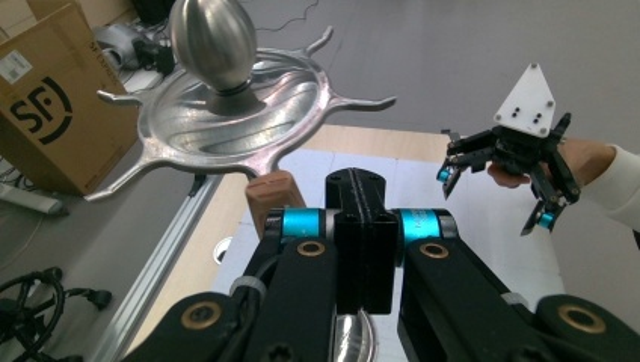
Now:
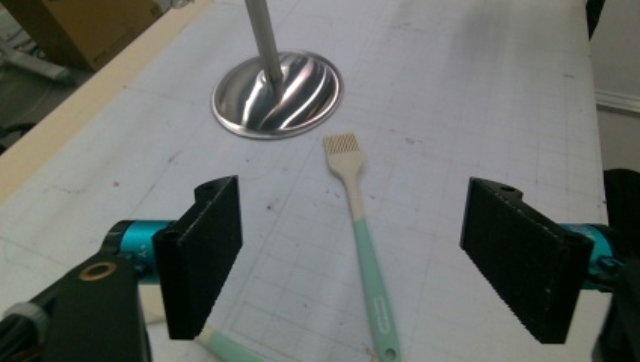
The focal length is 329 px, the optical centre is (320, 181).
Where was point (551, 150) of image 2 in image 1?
out of view
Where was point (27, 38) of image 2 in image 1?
[10, 167]
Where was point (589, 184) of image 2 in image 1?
out of view
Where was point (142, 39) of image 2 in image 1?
[185, 273]
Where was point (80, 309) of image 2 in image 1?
on the gripper
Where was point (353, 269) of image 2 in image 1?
out of view
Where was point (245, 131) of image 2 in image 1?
out of view
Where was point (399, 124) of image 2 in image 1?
out of view
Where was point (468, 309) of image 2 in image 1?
out of view
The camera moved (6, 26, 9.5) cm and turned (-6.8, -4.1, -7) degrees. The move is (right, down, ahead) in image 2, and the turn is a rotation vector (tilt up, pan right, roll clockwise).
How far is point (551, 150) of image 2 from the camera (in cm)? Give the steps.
Match in image 1: out of view, so can't triangulate
Depth by eye: about 29.6 cm
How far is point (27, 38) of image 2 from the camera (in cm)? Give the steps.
Match in image 1: (10, 167)
Lens distortion: small
Corrected for the turn = (10, 167) rotated by (6.8, 4.1, 7) degrees = (53, 95)
Parallax in y = 95 - 38 = 57 px
Pixels from centre = 95 - 181 = -86 px
Depth = (focal length * move down - pixels from centre * move ahead) / parallax = (329 * 26 - (-86) * 9.5) / 57 = (8554 - (-817)) / 57 = 9371 / 57 = 164.4 cm
